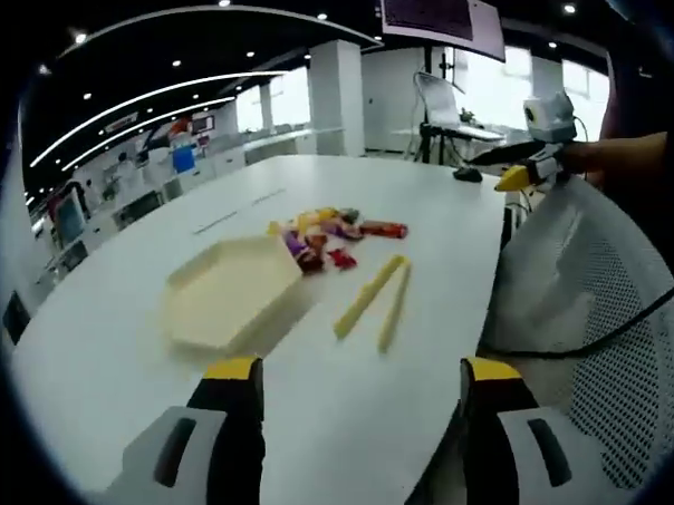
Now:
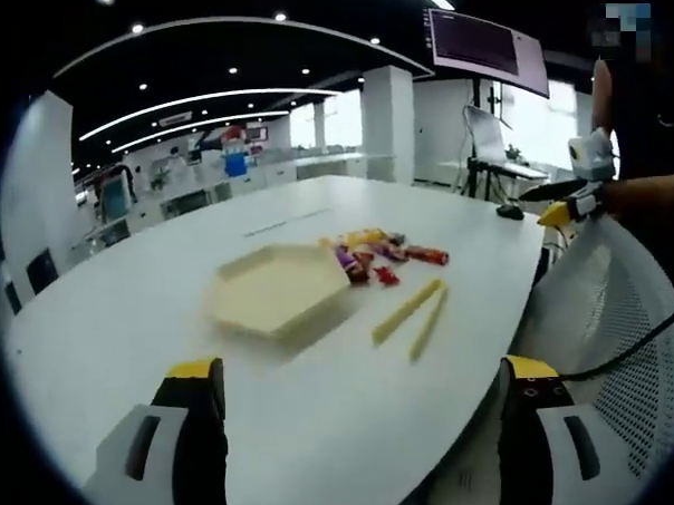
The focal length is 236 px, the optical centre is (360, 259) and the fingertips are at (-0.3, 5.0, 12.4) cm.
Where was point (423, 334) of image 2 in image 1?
[389, 320]
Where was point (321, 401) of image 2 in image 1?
[292, 412]
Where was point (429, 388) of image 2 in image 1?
[404, 381]
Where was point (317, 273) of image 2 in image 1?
[268, 267]
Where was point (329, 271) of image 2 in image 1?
[280, 263]
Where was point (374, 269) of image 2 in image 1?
[328, 252]
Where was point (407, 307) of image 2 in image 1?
[368, 291]
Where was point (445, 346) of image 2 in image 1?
[415, 330]
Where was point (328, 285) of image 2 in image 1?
[280, 280]
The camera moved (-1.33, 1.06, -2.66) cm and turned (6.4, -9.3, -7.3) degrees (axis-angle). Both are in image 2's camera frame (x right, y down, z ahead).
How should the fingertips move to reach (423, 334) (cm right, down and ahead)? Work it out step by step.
Match in image 1: (389, 320)
Lens distortion: too large to triangulate
Depth by eye ≈ 23.3 cm
Right of the camera ≈ 6.6 cm
Down from the camera ≈ 7.8 cm
Offset = (right, down, depth) − fingertips = (6.6, 7.8, 23.3) − (-0.3, 5.0, 12.4) = (6.9, 2.8, 10.9) cm
If I closed now, would that point be between the fingertips? no
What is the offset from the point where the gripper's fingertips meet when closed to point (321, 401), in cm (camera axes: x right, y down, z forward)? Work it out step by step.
Match in image 1: (292, 412)
Lens distortion: too large to triangulate
Depth by eye ≈ 17.8 cm
Right of the camera ≈ -3.4 cm
Down from the camera ≈ 12.5 cm
Offset = (right, down, depth) − fingertips = (-3.4, 12.5, 17.8) − (-0.3, 5.0, 12.4) = (-3.1, 7.5, 5.4) cm
If I closed now, would that point be between the fingertips? no
